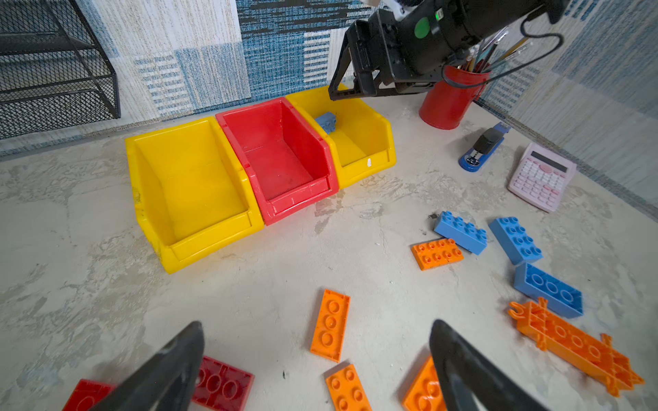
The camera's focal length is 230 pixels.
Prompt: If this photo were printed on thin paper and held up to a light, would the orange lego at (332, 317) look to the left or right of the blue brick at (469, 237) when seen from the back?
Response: right

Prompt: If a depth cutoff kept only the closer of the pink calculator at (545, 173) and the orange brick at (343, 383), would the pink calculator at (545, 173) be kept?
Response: no

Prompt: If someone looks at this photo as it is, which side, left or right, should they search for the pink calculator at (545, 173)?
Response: right

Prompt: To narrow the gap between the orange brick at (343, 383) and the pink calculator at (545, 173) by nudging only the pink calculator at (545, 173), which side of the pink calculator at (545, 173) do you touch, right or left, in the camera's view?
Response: right

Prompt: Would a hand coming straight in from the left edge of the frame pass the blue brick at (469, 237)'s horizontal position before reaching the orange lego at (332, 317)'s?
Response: no

